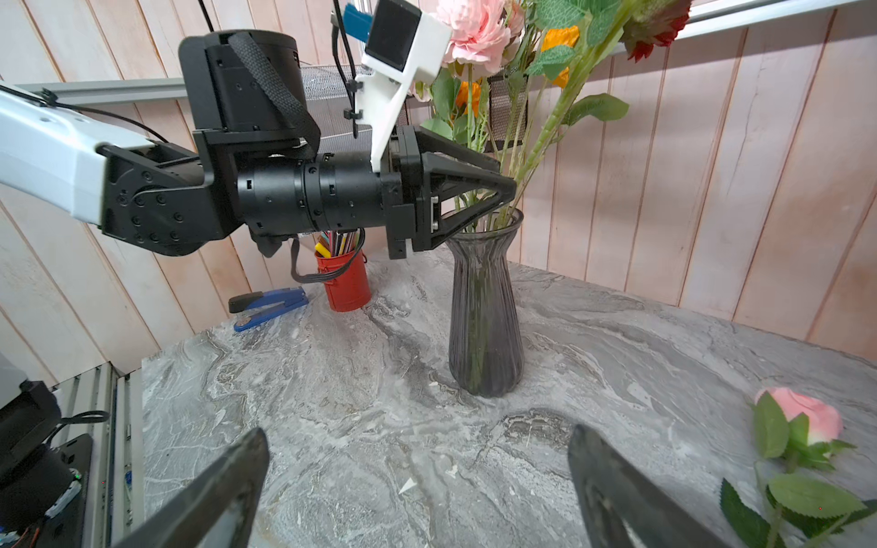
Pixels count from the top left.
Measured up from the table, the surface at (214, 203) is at 29.4 cm.
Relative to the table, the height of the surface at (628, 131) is 25.4 cm.
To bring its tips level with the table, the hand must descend 24.0 cm.
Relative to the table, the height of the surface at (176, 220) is 28.7 cm.
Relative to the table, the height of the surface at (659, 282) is 2.8 cm.
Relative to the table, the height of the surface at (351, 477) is 0.0 cm.
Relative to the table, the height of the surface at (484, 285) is 14.8 cm.
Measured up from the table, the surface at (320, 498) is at 0.0 cm.
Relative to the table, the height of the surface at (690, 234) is 11.1 cm.
